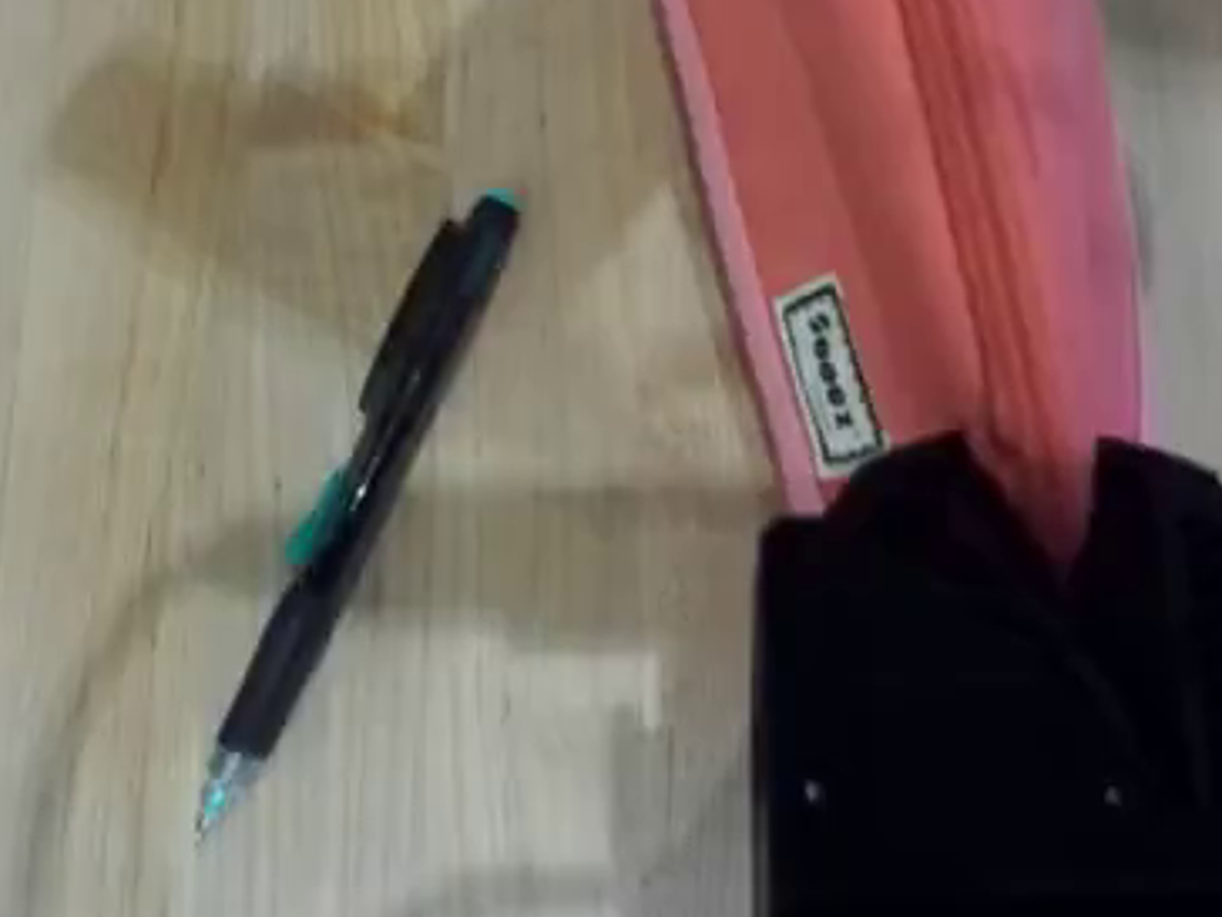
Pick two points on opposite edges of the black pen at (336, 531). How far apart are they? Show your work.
True span ≈ 14.6 cm
Endpoints: (199, 827), (494, 193)
Span in pixels = sqrt((494 - 199)^2 + (827 - 193)^2) = 699 px
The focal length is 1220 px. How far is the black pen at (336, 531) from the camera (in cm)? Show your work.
Depth = focal length * true span / span in pixels = 1220 * 14.6 / 699 = 25.5 cm
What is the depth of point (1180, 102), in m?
0.297
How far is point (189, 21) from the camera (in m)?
0.288
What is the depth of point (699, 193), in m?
0.285
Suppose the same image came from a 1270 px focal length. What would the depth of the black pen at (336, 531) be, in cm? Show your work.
Depth = focal length * true span / span in pixels = 1270 * 14.6 / 699 = 26.5 cm
